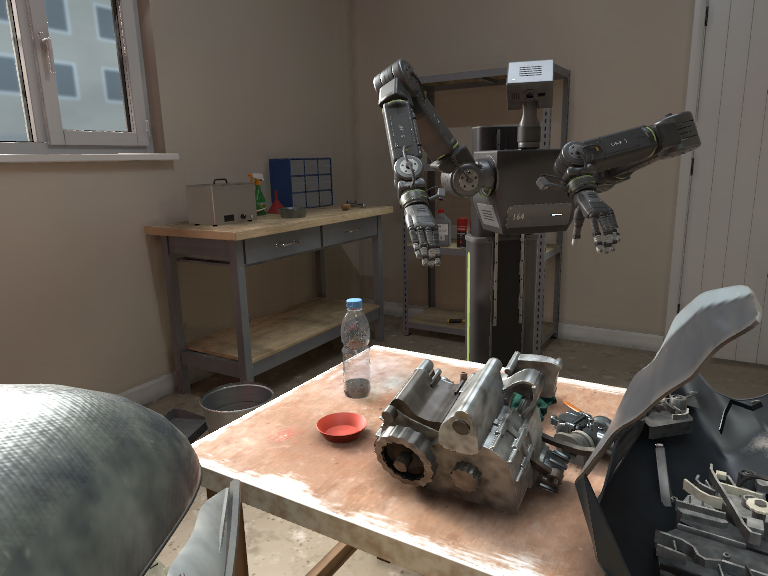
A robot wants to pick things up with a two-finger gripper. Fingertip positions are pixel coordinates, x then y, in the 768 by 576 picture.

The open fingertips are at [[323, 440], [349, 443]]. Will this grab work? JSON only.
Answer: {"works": false, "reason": "too_narrow"}

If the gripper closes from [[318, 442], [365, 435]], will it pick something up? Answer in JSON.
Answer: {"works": true}

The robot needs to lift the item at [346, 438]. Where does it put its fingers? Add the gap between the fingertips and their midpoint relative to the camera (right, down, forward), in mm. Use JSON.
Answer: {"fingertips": [[318, 442], [366, 439]], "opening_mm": 87, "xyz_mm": [-76, 280, 1021]}

